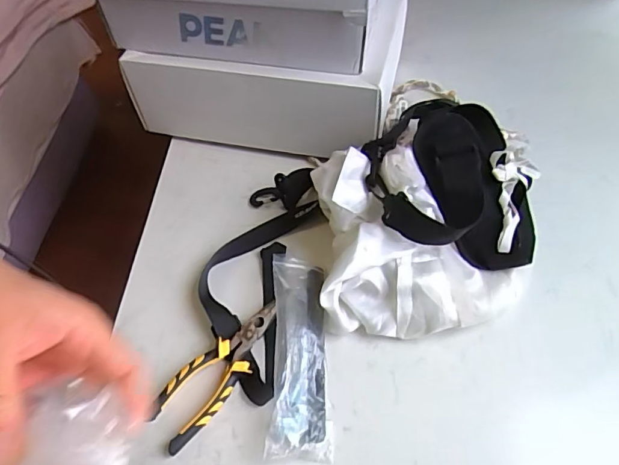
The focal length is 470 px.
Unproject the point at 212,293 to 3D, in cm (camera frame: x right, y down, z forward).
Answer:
(-11.6, 7.3, 56.6)

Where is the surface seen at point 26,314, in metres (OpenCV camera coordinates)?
(-0.127, 0.037, 0.212)

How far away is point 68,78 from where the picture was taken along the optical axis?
4.215ft

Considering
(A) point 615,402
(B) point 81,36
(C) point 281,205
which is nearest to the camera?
(A) point 615,402

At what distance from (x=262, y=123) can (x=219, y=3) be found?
6.29 inches

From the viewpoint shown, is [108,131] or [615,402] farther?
[108,131]

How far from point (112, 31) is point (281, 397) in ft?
1.630

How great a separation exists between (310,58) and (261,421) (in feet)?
1.389

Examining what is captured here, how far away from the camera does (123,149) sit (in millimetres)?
1531

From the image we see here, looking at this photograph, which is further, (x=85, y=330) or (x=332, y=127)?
(x=332, y=127)

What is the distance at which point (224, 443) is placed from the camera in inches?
18.49

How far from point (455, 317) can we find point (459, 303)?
0.015 meters

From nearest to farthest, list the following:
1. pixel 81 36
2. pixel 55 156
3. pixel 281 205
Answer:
pixel 281 205, pixel 81 36, pixel 55 156

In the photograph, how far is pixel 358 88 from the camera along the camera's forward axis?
0.573m

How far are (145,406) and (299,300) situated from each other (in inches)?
7.58

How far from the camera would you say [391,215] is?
1.696ft

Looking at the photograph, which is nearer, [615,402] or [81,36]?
[615,402]

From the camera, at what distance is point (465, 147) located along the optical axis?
51.4 centimetres

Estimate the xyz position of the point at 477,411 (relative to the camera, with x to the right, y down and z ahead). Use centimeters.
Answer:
(17.2, 18.3, 48.2)

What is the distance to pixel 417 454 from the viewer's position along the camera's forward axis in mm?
464

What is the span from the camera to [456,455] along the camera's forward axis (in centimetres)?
46.0

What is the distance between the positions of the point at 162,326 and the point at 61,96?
3.265 feet

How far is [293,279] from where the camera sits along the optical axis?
546 mm
